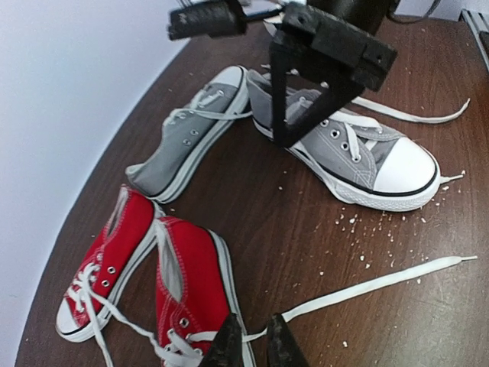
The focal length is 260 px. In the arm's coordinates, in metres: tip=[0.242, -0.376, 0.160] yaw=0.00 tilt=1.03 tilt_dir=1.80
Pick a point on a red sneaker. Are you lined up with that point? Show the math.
Red sneaker: pixel (126, 238)
Where the gripper would land if lowered vertically: (310, 329)
Offset right in the image ≈ -0.203 m
Offset up in the image ≈ 0.098 m
Image right, in the arm's axes = (cos(yaw), sin(yaw)) = (cos(0.00), sin(0.00)) = (1.000, 0.000)
Image up, in the arm's axes = (-sin(yaw), cos(yaw)) = (0.000, 1.000)
Move = offset right × image right + offset up × image up = -0.203 × (1.000, 0.000) + 0.098 × (0.000, 1.000) = (-0.203, 0.098) m
Target = tip + move = (0.242, -0.376) + (-0.203, 0.098) = (0.039, -0.278) m
Length of the move = √((-0.203)² + 0.098²) = 0.225 m
Lined up (within 0.02 m)? 0.225 ≥ 0.02, so no
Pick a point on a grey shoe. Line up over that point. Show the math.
Grey shoe: pixel (192, 128)
Where the gripper would land if lowered vertically: (310, 329)
Offset right in the image ≈ -0.122 m
Offset up in the image ≈ 0.246 m
Image right, in the arm's axes = (cos(yaw), sin(yaw)) = (cos(0.00), sin(0.00)) = (1.000, 0.000)
Image up, in the arm's axes = (-sin(yaw), cos(yaw)) = (0.000, 1.000)
Move = offset right × image right + offset up × image up = -0.122 × (1.000, 0.000) + 0.246 × (0.000, 1.000) = (-0.122, 0.246) m
Target = tip + move = (0.242, -0.376) + (-0.122, 0.246) = (0.120, -0.130) m
Length of the move = √((-0.122)² + 0.246²) = 0.275 m
Lined up to begin with (within 0.02 m)? 0.275 ≥ 0.02, so no
